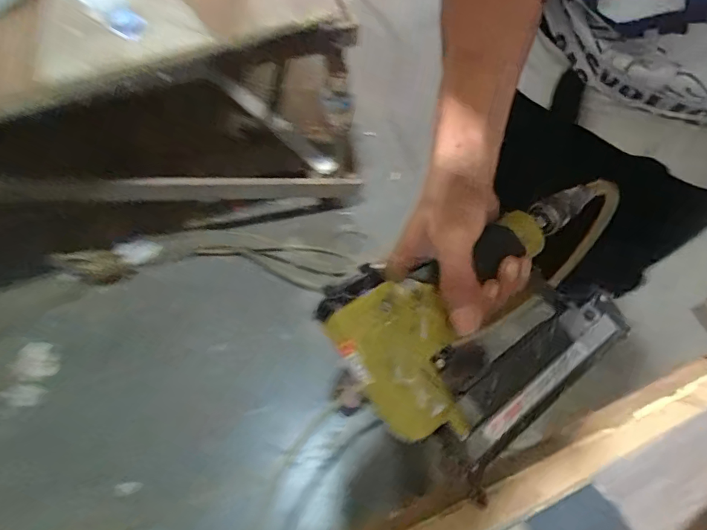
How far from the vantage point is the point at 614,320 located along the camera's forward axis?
0.33 meters

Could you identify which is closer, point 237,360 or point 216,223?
point 237,360

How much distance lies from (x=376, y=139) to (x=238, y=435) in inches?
39.17

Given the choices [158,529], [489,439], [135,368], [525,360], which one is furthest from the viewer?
[135,368]

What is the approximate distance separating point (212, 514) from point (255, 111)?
1097mm

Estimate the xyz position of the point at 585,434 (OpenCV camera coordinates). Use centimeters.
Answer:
(15.6, 11.4, 31.5)

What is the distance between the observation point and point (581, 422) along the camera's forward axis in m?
0.32

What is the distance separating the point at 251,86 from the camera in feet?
4.64

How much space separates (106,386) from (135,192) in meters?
0.51

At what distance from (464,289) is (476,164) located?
0.10 m

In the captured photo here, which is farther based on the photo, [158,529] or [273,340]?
[273,340]

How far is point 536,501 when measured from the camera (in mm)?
284

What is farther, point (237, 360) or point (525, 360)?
point (237, 360)

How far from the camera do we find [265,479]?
1.14 m

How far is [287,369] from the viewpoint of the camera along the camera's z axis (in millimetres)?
1272

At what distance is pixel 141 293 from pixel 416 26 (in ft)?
4.98

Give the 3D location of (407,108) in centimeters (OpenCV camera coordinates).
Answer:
(20.9, -60.5, 180.3)

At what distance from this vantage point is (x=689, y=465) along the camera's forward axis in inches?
11.59

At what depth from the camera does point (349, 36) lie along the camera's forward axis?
0.94 metres

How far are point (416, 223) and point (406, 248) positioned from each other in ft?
0.06

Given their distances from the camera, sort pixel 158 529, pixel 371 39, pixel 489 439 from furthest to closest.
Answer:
pixel 371 39 → pixel 158 529 → pixel 489 439

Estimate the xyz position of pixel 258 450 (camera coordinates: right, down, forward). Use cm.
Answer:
(-23.6, 46.1, 116.4)

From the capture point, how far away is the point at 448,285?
0.29 metres
